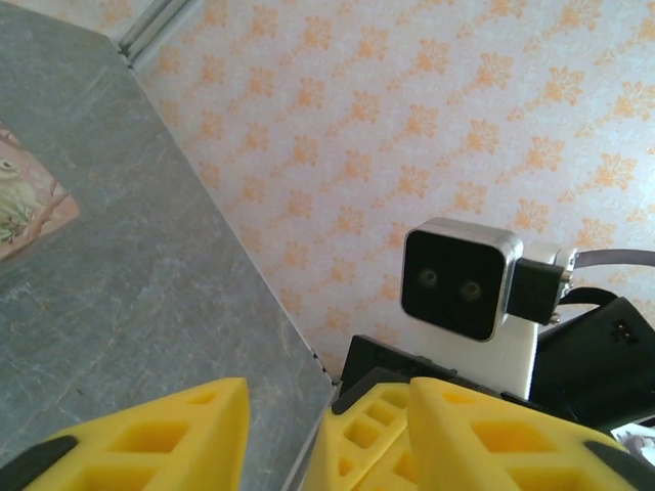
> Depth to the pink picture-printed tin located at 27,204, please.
~30.1 centimetres
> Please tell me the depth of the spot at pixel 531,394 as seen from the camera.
~20.9 centimetres
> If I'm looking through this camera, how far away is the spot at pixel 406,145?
~64.2 centimetres
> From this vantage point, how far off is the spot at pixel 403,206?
~66.4 centimetres
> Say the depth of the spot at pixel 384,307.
~71.1 centimetres
